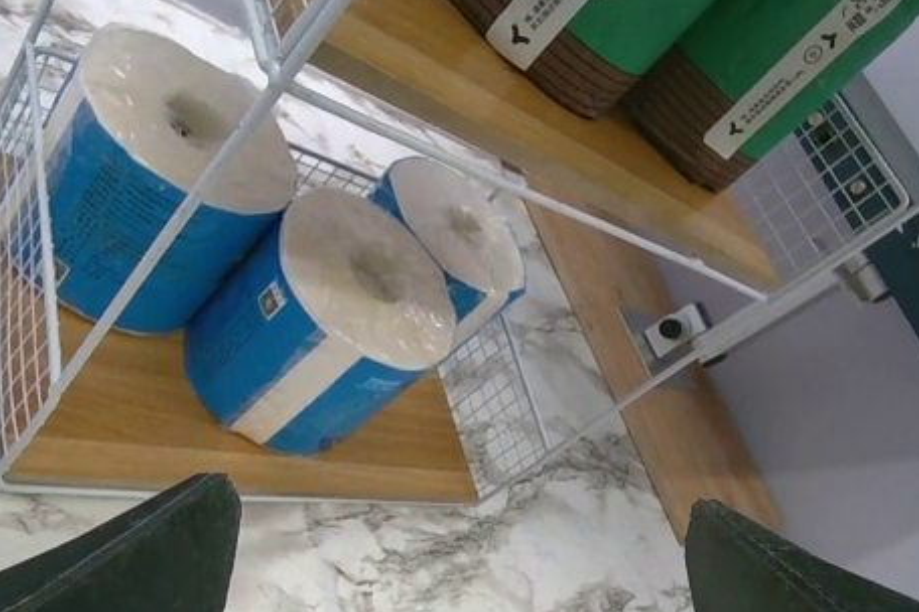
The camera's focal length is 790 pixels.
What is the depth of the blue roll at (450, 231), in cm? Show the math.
True size ≈ 11.6 cm
Endpoints: (409, 157), (497, 315)
Size in the image = √((497 - 409)² + (315 - 157)²) = 181 px
Distance from the camera = focal length · true size / size in the image = 790 · 11.6 / 181 = 50.6 cm
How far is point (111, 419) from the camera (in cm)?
38.0
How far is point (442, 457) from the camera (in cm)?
53.6
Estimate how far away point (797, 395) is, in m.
0.89
